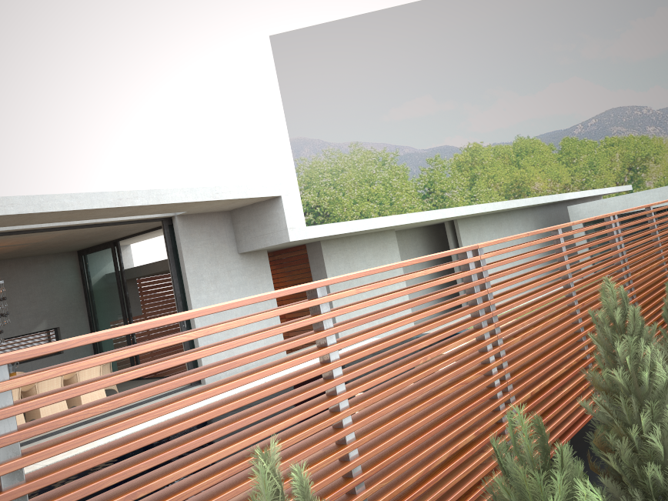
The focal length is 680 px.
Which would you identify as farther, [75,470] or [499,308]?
[499,308]

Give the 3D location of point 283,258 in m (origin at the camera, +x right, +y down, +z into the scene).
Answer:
(-1.30, 0.19, 17.58)

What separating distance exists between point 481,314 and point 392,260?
13.6 meters

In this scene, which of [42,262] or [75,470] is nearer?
[75,470]

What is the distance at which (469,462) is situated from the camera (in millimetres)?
4550

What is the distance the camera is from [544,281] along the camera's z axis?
5.94 meters

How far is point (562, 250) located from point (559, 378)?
1252mm

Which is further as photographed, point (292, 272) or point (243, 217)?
point (292, 272)

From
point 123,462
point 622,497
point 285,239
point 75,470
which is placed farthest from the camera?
point 285,239

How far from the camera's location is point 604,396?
490 centimetres

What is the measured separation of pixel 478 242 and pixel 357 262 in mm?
6870

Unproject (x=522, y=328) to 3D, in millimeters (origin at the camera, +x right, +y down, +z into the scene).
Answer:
(1571, 650, 5709)

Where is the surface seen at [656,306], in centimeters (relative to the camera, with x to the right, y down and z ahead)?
(410, 71, 872)

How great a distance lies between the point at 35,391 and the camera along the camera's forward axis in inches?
449

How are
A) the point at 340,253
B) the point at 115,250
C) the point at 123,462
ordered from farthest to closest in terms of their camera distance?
the point at 340,253
the point at 115,250
the point at 123,462

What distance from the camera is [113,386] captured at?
13686 millimetres

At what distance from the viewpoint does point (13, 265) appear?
15.5 meters

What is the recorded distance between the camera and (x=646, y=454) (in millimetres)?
4689

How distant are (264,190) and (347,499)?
32.2ft

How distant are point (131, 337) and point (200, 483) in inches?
539

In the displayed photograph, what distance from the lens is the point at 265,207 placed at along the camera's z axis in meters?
13.6

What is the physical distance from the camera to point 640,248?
8475mm

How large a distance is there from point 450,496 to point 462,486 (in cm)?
16
